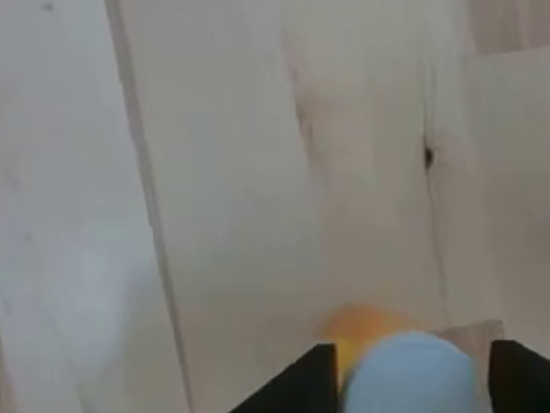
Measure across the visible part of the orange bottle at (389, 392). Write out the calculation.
Physical size ~ 2.3 cm
Edge pixels: (340, 404), (474, 374)
Size in the image = sqrt((474 - 340)**2 + (404 - 374)**2) = 137 px
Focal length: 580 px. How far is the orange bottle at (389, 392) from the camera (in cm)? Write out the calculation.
Distance = focal length * physical size / size in the image = 580 * 2.3 / 137 = 9.7 cm
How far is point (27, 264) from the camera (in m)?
0.148
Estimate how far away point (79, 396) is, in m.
0.151
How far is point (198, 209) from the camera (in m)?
0.153
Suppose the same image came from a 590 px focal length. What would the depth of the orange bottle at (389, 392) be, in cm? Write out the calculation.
Distance = focal length * physical size / size in the image = 590 * 2.3 / 137 = 9.9 cm
